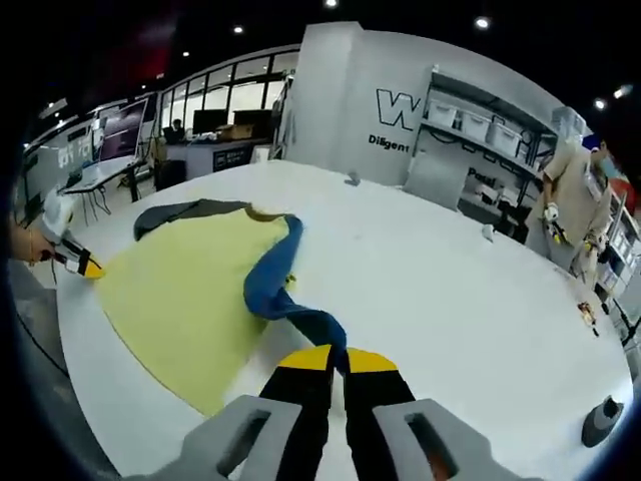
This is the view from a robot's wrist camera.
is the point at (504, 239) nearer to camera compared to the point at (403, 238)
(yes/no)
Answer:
No
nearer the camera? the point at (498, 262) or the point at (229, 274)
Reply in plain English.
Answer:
The point at (229, 274) sits closer.
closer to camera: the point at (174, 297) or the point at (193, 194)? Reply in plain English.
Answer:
It's the point at (174, 297).
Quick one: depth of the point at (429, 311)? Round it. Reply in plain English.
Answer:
About 28 centimeters.
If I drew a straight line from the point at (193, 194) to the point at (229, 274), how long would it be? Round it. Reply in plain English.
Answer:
39 centimeters
